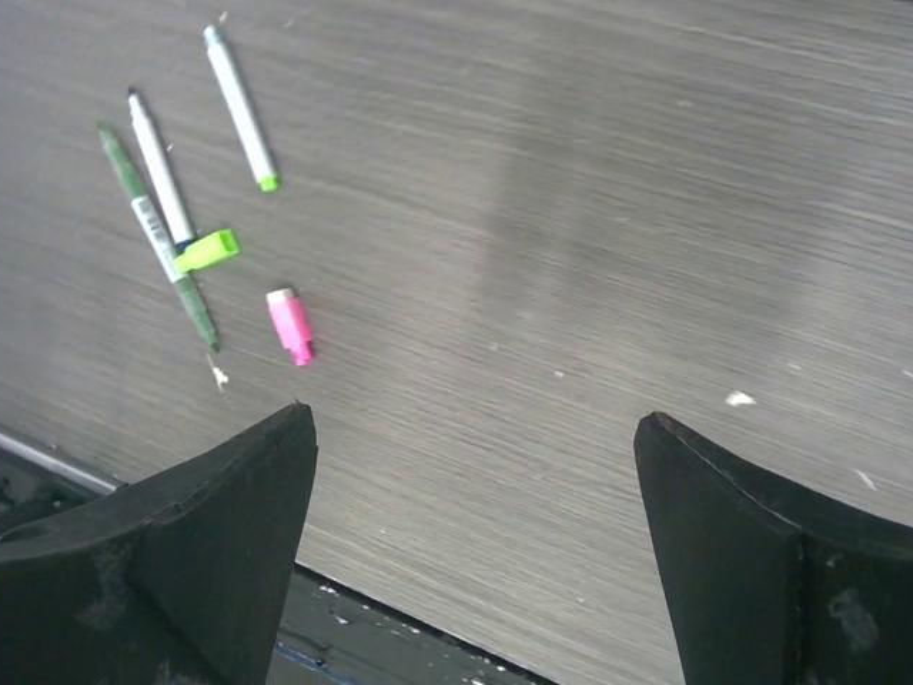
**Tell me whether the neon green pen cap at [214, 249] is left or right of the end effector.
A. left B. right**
A. left

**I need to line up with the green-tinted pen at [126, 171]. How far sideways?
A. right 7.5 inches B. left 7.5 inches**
B. left 7.5 inches

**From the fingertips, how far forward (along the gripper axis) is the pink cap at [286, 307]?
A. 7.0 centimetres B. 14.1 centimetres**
B. 14.1 centimetres

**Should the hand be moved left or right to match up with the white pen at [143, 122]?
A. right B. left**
B. left

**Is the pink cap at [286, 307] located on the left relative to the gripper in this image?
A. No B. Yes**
B. Yes

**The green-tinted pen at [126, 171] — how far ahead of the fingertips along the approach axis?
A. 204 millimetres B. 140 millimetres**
A. 204 millimetres

